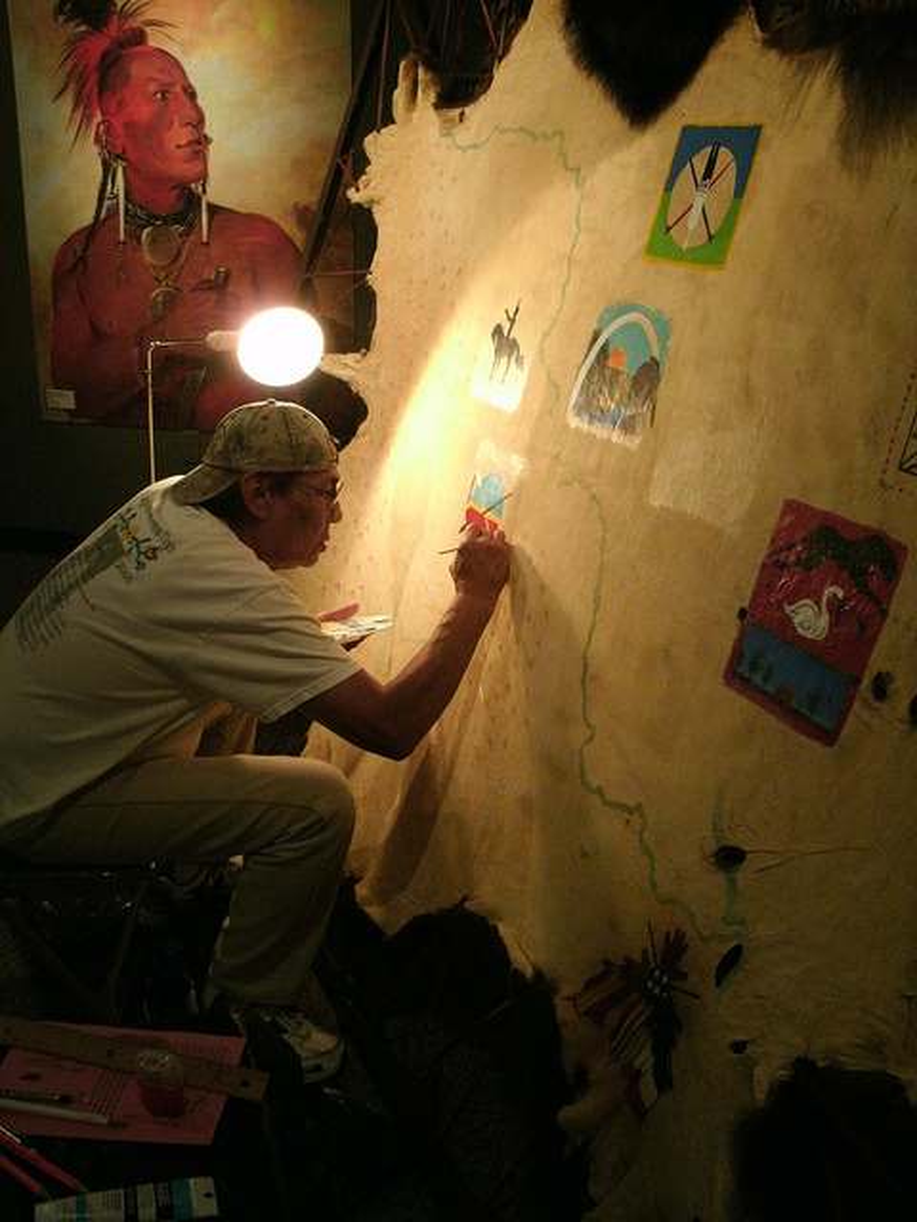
Looking at this photo, is the khaki pants at pixel 220,829 or the point at 885,510 farther from where the picture was taken? -> The khaki pants at pixel 220,829
What is the Euclidean distance between the white sneaker at pixel 304,1041 and the baseball cap at pixel 258,447? [meters] Round it. -> ~0.9 m
I need to know which of the point at 650,877 and the white sneaker at pixel 304,1041 is farther from the camera. -> The white sneaker at pixel 304,1041
Tell me how far it is between the point at 77,644 and the khaki pants at pixel 220,829. [meters] Round it. -> ~0.4 m
What's the distance from my viewpoint to the baseball cap at pixel 258,447? [meters] Round it. -> ~1.9 m
Estimate depth: the point at 77,644. [meters] Round it. -> ~1.9 m
The point at 650,877 from the point at 526,543, distance? [meters] Round it. -> ~0.5 m
Tell me the distance from the camera to the point at 526,543. [meters] Round it. -> ~2.0 m
